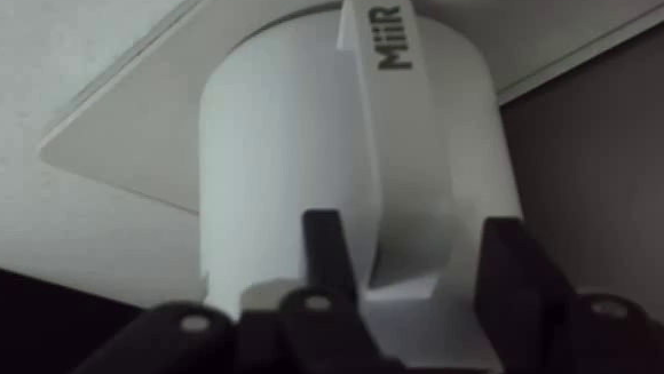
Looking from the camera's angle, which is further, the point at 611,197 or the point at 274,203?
the point at 611,197

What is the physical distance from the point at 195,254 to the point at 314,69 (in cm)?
19.7

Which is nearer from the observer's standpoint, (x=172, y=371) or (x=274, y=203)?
(x=172, y=371)

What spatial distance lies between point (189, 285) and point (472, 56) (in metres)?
0.24

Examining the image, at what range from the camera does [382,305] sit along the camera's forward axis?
0.19 metres

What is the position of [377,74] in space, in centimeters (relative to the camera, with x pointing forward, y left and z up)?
(18.9, -1.0, 2.5)

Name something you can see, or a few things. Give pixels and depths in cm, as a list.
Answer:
- handle [410,129]: 18.2 cm

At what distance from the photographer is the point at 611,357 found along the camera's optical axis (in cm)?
11.4

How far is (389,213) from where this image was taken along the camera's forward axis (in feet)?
0.58

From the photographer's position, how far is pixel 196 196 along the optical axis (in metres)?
0.29

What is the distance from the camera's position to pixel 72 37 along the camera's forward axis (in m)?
0.25

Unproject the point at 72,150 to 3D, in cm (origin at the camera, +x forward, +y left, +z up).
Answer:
(26.6, 8.4, 1.2)

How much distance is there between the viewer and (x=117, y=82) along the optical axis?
0.24m

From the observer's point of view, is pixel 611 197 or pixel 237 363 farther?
pixel 611 197

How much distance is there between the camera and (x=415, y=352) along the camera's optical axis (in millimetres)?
189

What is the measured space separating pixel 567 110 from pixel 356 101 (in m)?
0.08

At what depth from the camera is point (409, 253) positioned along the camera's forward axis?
0.589 ft

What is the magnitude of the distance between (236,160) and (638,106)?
10.9cm
